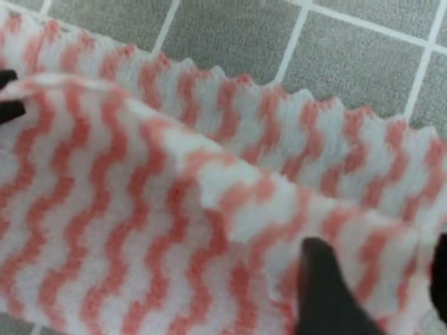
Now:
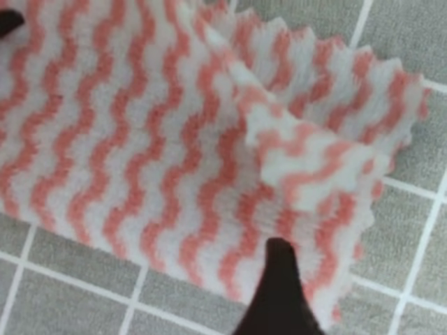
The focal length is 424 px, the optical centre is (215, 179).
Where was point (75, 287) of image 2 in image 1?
out of view
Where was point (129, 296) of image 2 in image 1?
out of view
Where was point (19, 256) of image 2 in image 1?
out of view
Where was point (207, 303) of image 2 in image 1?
out of view
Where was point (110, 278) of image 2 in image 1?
out of view
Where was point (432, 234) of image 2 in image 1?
out of view
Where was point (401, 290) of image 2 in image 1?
out of view
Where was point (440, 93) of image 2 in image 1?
out of view
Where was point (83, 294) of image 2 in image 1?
out of view
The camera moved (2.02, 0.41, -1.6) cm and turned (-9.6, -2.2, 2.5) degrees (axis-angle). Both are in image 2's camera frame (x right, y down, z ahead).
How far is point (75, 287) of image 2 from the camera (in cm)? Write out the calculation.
Same point in image 1: out of view, so can't triangulate
Estimated depth ≈ 17.6 cm
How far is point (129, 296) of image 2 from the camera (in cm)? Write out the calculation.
Same point in image 1: out of view, so can't triangulate
Estimated depth ≈ 17.5 cm
